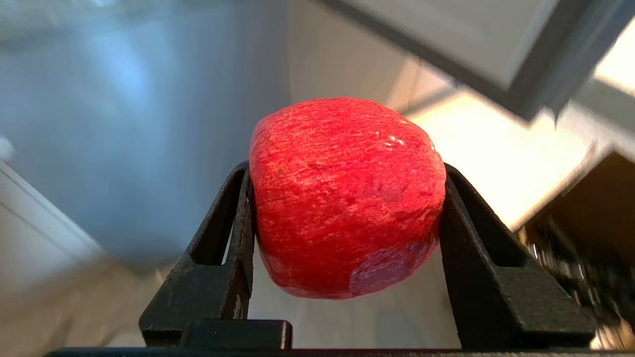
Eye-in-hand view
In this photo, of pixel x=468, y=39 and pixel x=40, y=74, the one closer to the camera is pixel x=468, y=39.
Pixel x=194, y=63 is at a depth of 661 mm.
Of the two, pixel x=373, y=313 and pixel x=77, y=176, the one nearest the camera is pixel x=77, y=176.
